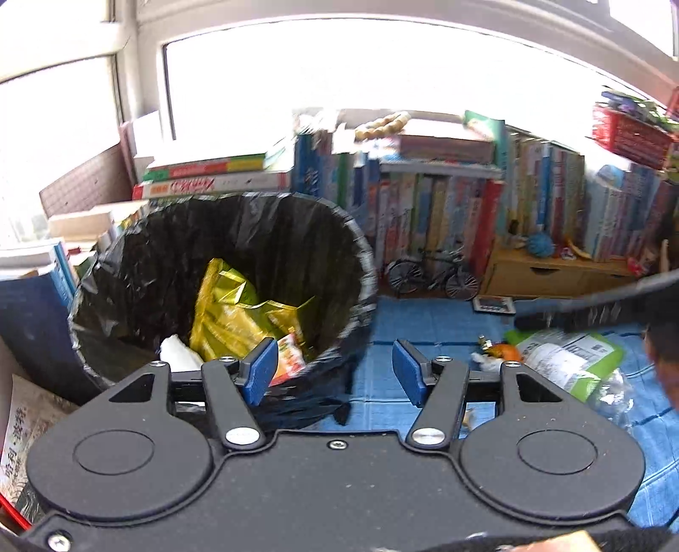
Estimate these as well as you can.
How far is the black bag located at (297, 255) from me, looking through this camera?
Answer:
That's 0.354 m.
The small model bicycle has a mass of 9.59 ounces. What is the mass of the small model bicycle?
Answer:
The small model bicycle has a mass of 9.59 ounces.
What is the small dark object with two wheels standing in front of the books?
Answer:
A model bicycle
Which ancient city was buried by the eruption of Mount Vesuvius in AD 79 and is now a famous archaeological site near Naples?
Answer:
The city was Pompeii.
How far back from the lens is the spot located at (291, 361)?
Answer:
It's 0.290 m away.
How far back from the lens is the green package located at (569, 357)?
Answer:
0.355 m, roughly.
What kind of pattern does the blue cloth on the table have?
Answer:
A grid of thin, lighter lines
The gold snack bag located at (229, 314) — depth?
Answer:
It's roughly 0.322 m from the lens.
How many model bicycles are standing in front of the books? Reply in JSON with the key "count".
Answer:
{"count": 1}
